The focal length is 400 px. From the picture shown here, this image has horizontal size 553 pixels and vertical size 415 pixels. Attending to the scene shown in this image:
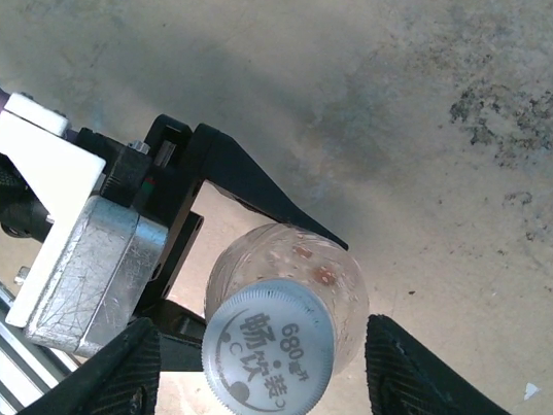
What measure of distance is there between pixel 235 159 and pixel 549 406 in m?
0.323

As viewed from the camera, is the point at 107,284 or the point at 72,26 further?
the point at 72,26

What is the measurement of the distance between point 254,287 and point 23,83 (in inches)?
16.56

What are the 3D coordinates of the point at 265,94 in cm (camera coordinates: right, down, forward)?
(-1.1, -10.4, 36.9)

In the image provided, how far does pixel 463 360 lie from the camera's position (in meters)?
0.331

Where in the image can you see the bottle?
(327, 266)

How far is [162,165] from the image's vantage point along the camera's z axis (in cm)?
17.0

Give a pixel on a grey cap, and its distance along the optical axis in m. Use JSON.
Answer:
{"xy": [267, 351], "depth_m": 0.088}

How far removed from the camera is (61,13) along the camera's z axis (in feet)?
1.308

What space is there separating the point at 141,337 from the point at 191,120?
12.39 inches

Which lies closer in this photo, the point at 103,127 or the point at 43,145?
the point at 43,145

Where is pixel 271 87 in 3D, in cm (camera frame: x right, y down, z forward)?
(-0.5, -11.1, 37.0)

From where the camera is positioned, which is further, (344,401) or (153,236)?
(344,401)

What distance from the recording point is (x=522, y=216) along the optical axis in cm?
33.8

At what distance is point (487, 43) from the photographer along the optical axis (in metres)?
0.356

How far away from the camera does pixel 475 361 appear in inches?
12.99

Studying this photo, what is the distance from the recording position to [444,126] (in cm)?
35.2

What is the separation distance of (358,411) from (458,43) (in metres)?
0.325

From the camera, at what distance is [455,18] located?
14.20 inches
